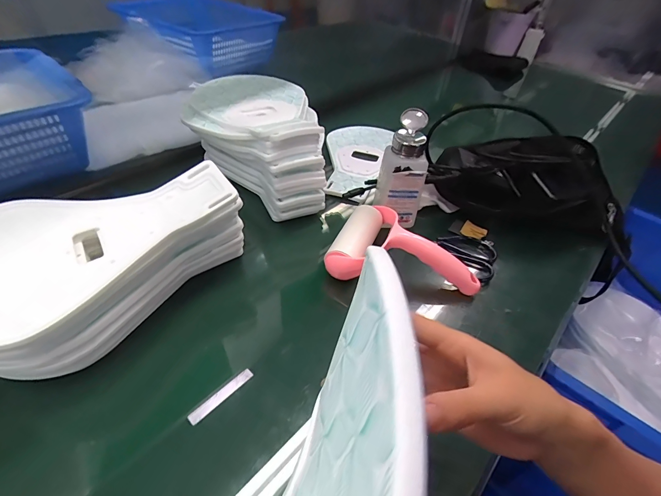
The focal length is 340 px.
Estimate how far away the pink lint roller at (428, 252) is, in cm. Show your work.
Edge pixels: (323, 260), (478, 279)
Real size ≈ 19.2 cm
Apparent size = √((478 - 323)² + (279 - 260)²) = 156 px
Depth = focal length · real size / apparent size = 340 · 19.2 / 156 = 41.8 cm
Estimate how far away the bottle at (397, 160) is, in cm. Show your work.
Edge pixels: (424, 110), (398, 223)
Real size ≈ 15.5 cm
Apparent size = √((424 - 398)² + (223 - 110)²) = 116 px
Depth = focal length · real size / apparent size = 340 · 15.5 / 116 = 45.4 cm
